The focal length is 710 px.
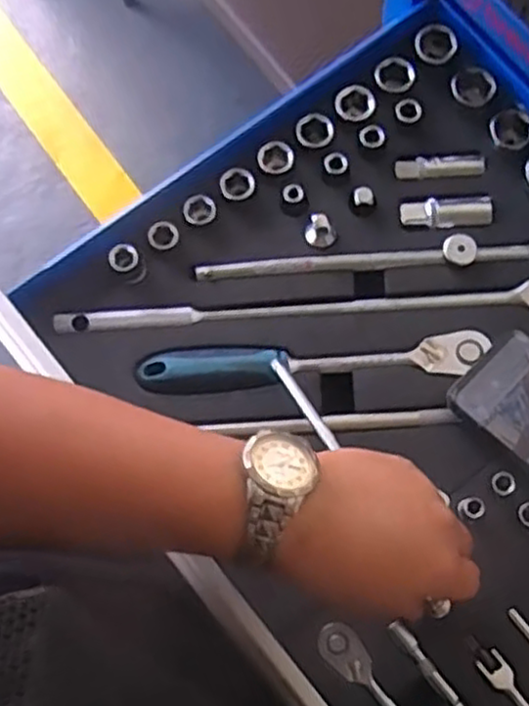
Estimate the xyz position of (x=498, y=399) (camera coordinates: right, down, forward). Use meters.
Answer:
(0.155, 0.031, 0.462)

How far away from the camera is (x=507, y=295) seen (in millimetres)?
503

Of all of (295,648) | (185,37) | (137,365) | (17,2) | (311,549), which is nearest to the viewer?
(311,549)

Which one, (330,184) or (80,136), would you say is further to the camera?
(80,136)

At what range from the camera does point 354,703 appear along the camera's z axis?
0.410 metres

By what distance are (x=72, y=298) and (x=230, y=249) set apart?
11.4 cm

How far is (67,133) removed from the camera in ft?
5.473

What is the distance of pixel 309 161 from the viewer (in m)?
0.545

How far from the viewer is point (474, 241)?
515mm

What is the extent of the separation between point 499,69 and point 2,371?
15.83 inches

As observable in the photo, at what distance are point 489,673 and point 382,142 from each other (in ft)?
1.231

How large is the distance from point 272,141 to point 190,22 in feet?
3.969

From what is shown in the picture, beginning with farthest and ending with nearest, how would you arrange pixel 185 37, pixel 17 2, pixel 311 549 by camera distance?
pixel 17 2 → pixel 185 37 → pixel 311 549

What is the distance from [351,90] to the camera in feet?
1.838

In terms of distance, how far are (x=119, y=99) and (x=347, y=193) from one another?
4.240 feet

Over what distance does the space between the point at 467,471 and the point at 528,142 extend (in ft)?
0.807

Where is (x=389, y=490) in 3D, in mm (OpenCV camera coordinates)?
(66, 72, 362)

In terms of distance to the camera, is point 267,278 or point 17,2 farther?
point 17,2

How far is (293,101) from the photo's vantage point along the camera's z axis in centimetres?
55.1

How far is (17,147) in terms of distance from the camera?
1.692 metres

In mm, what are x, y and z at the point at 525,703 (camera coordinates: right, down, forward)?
(163, 217, 398)

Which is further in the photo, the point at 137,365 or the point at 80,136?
the point at 80,136

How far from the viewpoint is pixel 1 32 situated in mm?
1776
